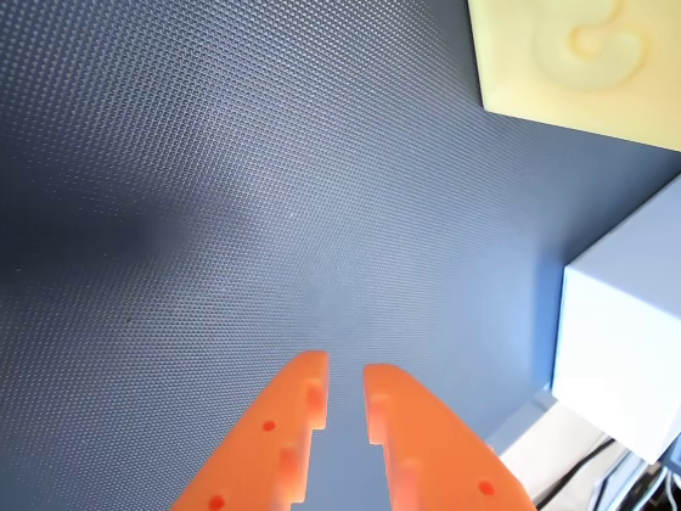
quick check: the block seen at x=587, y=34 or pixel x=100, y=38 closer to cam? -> pixel x=100, y=38
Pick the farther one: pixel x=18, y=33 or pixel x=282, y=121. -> pixel x=282, y=121
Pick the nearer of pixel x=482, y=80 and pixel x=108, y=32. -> pixel x=108, y=32
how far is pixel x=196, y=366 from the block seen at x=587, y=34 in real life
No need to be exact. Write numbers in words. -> twenty-one centimetres
